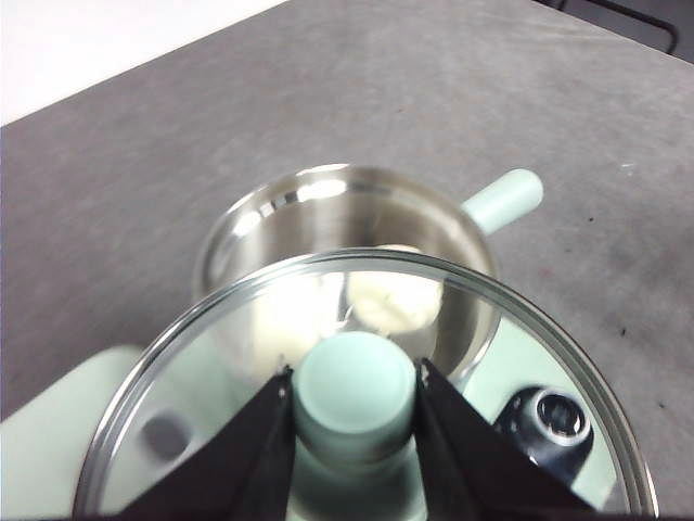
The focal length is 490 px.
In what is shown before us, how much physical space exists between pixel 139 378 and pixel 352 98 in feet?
1.61

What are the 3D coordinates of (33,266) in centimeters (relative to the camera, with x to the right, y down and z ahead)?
(-27.0, 0.4, 41.6)

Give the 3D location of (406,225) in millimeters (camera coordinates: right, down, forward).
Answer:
(32, -23, 308)

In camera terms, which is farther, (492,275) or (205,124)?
(205,124)

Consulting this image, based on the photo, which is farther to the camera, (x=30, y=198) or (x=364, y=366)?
(x=30, y=198)

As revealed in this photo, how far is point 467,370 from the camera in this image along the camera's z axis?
186 mm

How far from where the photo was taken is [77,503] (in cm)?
13.7

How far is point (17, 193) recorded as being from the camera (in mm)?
468

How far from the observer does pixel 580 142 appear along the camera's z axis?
55.2 centimetres

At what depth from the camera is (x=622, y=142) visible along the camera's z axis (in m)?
0.56

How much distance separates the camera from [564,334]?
0.16 meters

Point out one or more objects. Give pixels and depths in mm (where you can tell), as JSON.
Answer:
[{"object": "steamer", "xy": [324, 206], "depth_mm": 302}, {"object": "glass lid", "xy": [205, 380]}]

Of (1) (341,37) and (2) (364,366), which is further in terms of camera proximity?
(1) (341,37)

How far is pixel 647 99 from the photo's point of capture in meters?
0.61

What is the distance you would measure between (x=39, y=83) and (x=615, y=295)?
618 millimetres

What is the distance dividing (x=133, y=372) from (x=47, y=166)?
43.1 centimetres

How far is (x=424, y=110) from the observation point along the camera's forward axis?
57.8cm

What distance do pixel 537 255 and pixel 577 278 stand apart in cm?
3.9
